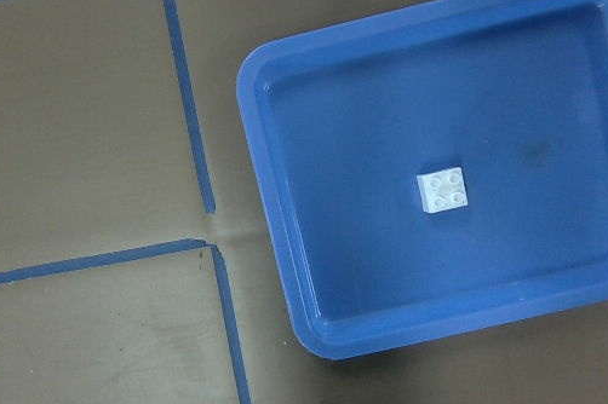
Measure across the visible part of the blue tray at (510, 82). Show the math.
Real span ≈ 26.2 cm
Edges: (432, 2), (506, 320)
Span in the image = √((506 − 432)² + (320 − 2)²) = 326 px
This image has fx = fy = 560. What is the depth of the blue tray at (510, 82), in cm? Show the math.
Distance = focal length × real span ÷ span in the image = 560 × 26.2 ÷ 326 = 45.0 cm
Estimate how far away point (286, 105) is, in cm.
47.8
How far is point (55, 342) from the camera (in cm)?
50.6
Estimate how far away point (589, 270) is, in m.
0.481
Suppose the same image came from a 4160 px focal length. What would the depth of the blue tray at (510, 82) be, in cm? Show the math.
Distance = focal length × real span ÷ span in the image = 4160 × 26.2 ÷ 326 = 334.3 cm
